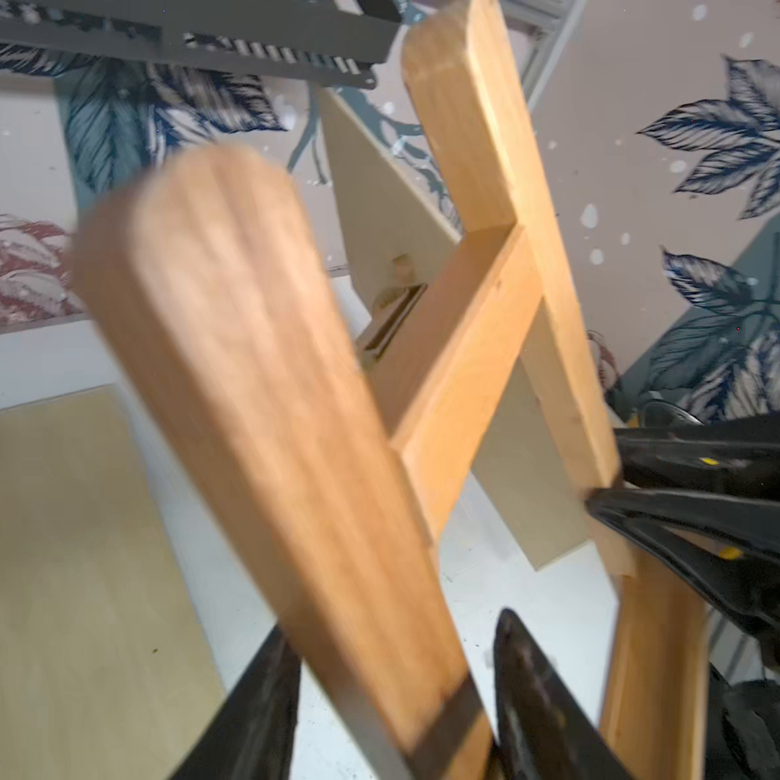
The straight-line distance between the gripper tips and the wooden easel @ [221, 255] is 8.4 cm.
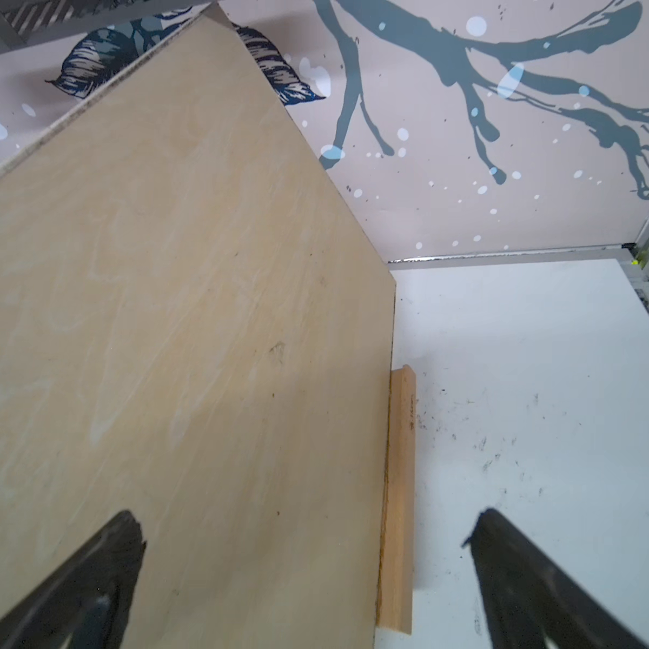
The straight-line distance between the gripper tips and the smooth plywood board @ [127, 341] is 10.2 cm.
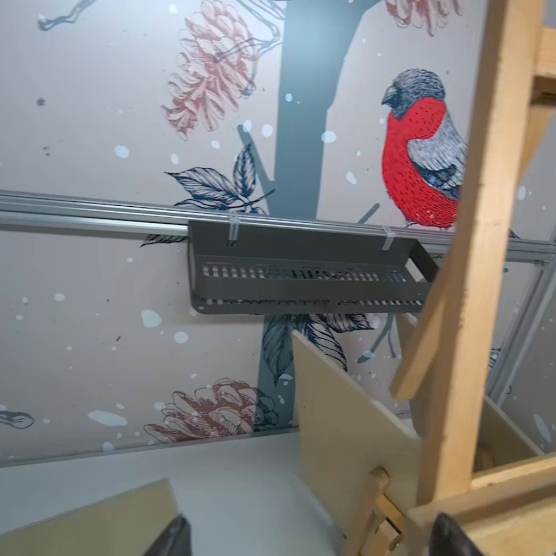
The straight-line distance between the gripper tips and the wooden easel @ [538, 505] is 11.6 cm.
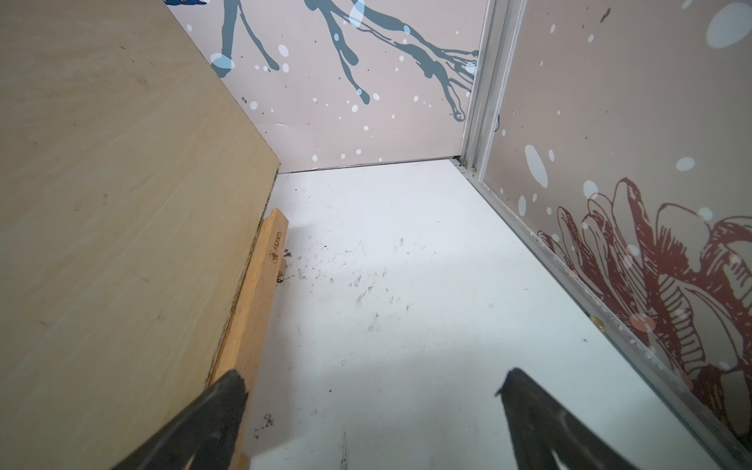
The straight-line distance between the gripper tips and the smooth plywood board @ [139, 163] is 17.5 cm.
